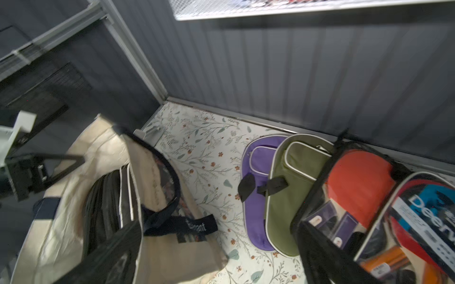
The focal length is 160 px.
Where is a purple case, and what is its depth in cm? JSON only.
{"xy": [259, 151], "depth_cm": 47.3}
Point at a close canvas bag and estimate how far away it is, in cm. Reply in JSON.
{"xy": [51, 251], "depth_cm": 29.3}
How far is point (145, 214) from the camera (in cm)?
21.7
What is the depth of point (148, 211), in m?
0.228
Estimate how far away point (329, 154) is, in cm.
40.1
